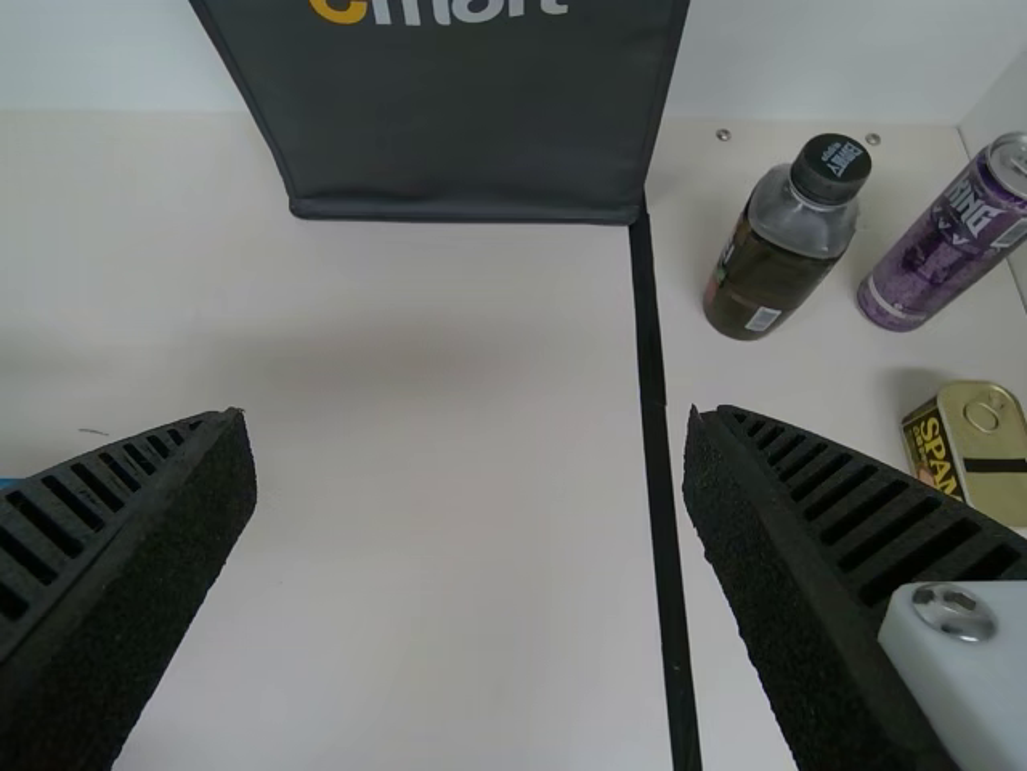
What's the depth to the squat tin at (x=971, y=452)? It's about 412 mm away.
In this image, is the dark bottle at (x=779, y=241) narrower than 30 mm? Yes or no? no
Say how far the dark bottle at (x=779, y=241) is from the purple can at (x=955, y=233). It comes to 124 mm.
